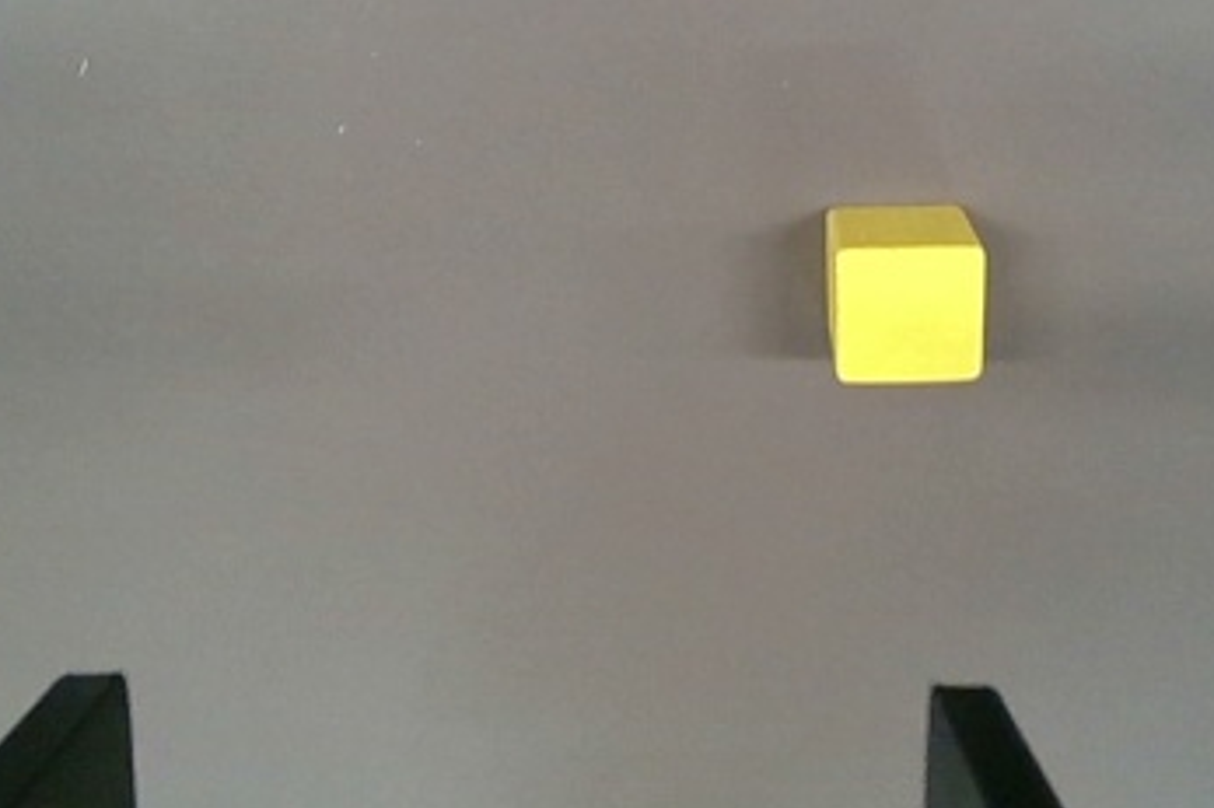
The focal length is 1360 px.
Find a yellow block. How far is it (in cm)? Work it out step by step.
Position in the image: (907, 271)
Edge pixels: (906, 208), (906, 383)
Span in the image = 383 - 208 = 175 px
Real span ≈ 6.2 cm
Depth = focal length × real span / span in the image = 1360 × 6.2 / 175 = 48.2 cm
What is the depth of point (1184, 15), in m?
0.470
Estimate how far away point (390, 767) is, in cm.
59.0
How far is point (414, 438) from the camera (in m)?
0.540
